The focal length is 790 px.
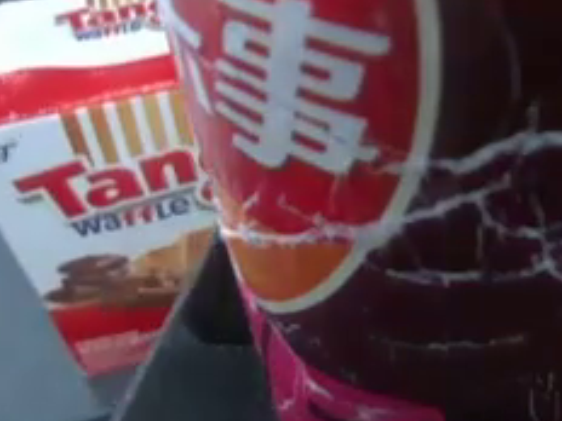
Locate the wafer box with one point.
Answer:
[93,214]

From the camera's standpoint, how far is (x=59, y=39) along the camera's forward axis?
8.61 inches

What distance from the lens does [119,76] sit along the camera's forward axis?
0.209 m

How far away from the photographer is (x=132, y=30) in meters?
0.219

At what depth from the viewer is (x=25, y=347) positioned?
1.052 ft

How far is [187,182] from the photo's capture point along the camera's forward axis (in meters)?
0.237

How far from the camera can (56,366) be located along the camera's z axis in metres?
0.314
